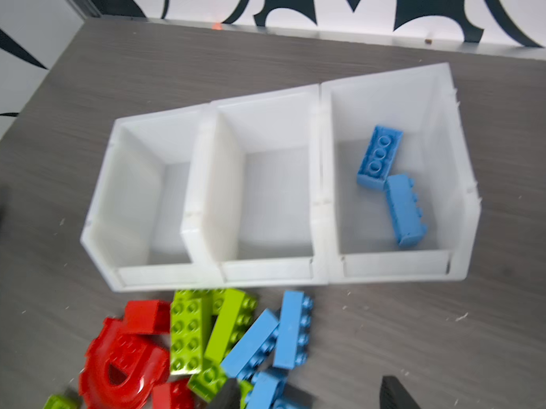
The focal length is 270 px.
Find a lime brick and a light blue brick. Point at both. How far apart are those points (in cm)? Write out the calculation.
Lime brick: at (191, 306), depth ≈ 25.8 cm
Light blue brick: at (256, 345), depth ≈ 24.6 cm
Difference across the image ≈ 7.3 cm
Depth difference = 25.8 − 24.6 = 1.2 cm
Total distance = √(difference across the image² + depth difference²) = √(7.3² + 1.2²) = 7.4 cm
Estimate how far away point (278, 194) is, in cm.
32.1
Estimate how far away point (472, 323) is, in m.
0.246
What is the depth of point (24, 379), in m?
0.317
